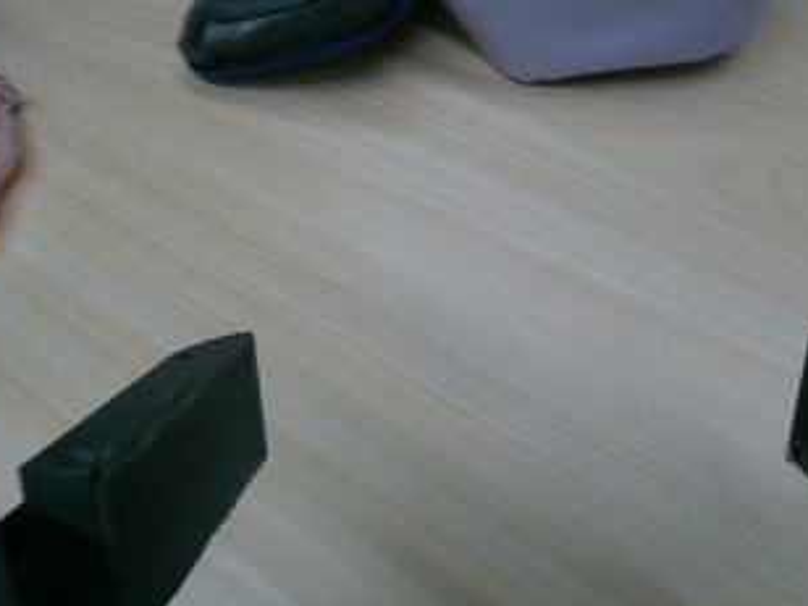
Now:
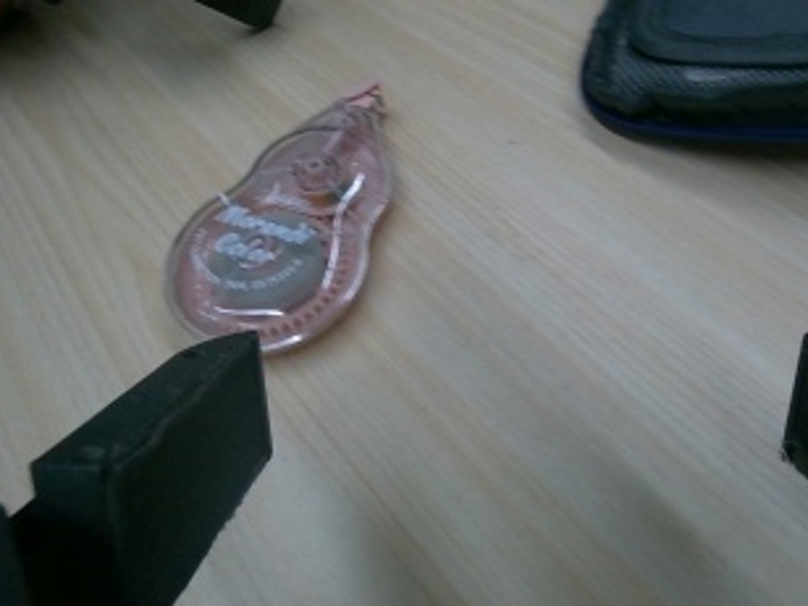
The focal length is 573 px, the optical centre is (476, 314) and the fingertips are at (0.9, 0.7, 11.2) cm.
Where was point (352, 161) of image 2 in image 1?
out of view
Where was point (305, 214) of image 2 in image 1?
out of view
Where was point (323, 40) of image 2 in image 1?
out of view
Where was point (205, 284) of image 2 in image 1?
out of view
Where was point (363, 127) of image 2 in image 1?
out of view
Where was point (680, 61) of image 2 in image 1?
[236, 18]
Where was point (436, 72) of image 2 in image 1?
[71, 63]
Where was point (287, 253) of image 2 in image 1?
out of view
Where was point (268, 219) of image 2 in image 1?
out of view
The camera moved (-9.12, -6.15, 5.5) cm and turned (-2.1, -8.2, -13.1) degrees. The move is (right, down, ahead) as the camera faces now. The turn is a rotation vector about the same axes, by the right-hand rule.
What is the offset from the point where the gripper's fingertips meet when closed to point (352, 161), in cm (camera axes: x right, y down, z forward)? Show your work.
In image 1: out of view, so can't triangulate
Depth by eye ≈ 16.5 cm
Right of the camera = (x - centre x) * depth / focal length = (352 - 476) * 16.5 / 573 = -3.6 cm
Down from the camera = (y - centre y) * depth / focal length = (161 - 314) * 16.5 / 573 = -4.4 cm
From the fingertips = (right, down, depth) - fingertips = (-3.6, -4.4, 16.5) - (0.9, 0.7, 11.2) = (-4.5, -5.1, 5.3) cm
Between the fingers? no
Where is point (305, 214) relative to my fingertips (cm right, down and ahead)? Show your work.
In image 1: out of view, so can't triangulate
Depth by eye ≈ 15.4 cm
Right of the camera = (x - centre x) * depth / focal length = (305 - 476) * 15.4 / 573 = -4.6 cm
Down from the camera = (y - centre y) * depth / focal length = (214 - 314) * 15.4 / 573 = -2.7 cm
From the fingertips = (right, down, depth) - fingertips = (-4.6, -2.7, 15.4) - (0.9, 0.7, 11.2) = (-5.5, -3.4, 4.2) cm
Between the fingers? no
